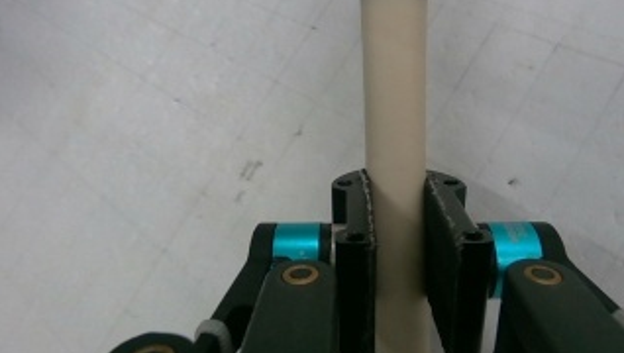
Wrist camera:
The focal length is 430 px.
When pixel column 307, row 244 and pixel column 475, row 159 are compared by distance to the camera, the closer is pixel column 307, row 244.
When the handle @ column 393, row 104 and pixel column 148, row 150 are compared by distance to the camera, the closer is the handle @ column 393, row 104.
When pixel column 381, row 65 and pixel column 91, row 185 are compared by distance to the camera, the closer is pixel column 381, row 65.
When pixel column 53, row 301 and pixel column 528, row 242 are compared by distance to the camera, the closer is pixel column 528, row 242.
